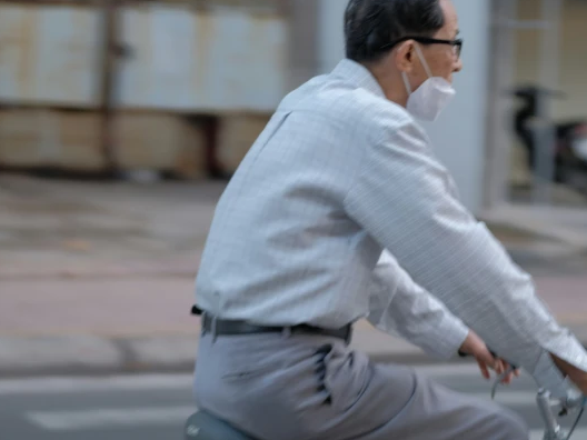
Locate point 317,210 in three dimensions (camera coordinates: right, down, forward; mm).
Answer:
(45, -18, 2690)

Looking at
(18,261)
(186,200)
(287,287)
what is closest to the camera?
(287,287)

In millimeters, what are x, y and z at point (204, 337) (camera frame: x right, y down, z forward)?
(-178, 233, 2832)

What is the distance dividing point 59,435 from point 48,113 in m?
9.83

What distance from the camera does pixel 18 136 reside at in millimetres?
15326

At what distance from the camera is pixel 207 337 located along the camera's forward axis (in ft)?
9.23

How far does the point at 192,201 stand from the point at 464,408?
1122cm

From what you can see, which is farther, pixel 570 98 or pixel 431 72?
pixel 570 98

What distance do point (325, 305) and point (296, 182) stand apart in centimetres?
24

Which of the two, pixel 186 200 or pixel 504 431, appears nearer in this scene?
pixel 504 431

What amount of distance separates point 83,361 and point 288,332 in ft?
15.6

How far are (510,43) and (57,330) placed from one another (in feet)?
22.6

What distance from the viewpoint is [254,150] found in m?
2.80

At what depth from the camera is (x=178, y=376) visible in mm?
7255

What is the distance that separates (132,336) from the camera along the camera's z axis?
7.59 metres

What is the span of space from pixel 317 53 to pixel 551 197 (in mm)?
2752

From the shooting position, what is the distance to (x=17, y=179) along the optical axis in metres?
14.8

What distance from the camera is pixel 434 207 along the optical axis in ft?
8.73

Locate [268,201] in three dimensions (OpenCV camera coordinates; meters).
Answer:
(-0.05, -0.03, 2.71)

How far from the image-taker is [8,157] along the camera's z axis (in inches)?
603

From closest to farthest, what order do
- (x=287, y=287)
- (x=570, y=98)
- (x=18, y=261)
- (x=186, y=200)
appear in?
(x=287, y=287) → (x=18, y=261) → (x=186, y=200) → (x=570, y=98)

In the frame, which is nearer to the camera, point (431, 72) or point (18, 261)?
point (431, 72)

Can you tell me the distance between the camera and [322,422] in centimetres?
272
